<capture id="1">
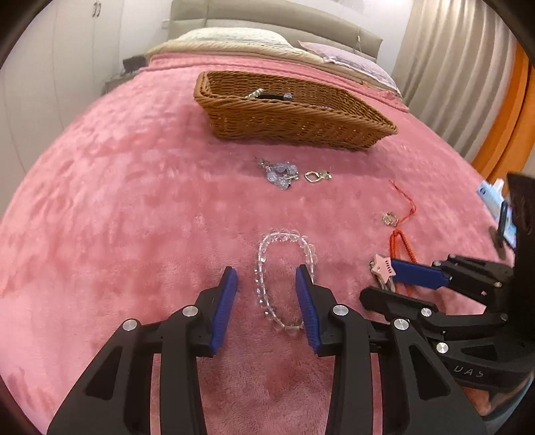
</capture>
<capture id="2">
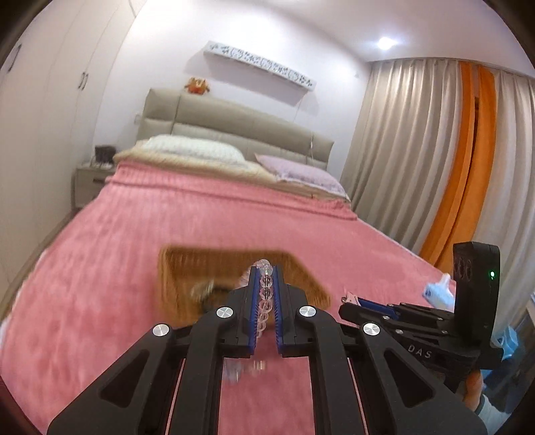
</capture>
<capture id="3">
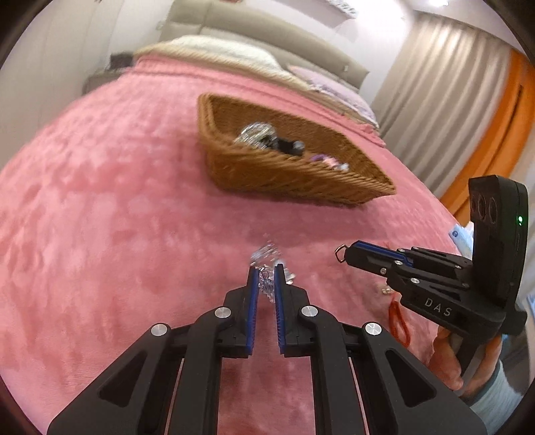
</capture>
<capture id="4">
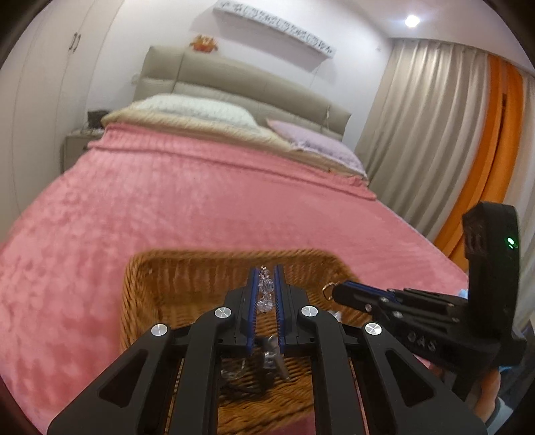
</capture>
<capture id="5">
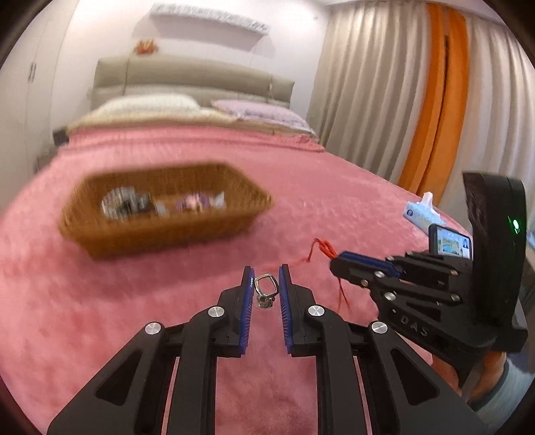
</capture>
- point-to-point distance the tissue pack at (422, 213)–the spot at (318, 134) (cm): 204
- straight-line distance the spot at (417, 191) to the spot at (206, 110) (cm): 174
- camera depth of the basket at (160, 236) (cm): 22
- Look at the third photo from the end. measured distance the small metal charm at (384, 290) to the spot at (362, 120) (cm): 150
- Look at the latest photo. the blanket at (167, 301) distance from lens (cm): 18
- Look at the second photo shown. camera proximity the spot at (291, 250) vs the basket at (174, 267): basket at (174, 267)
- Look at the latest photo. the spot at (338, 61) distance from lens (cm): 172
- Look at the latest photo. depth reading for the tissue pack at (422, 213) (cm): 49
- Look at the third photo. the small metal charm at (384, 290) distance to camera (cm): 19
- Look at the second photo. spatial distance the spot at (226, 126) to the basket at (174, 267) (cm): 153
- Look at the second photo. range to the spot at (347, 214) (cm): 144
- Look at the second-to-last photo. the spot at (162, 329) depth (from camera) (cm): 6
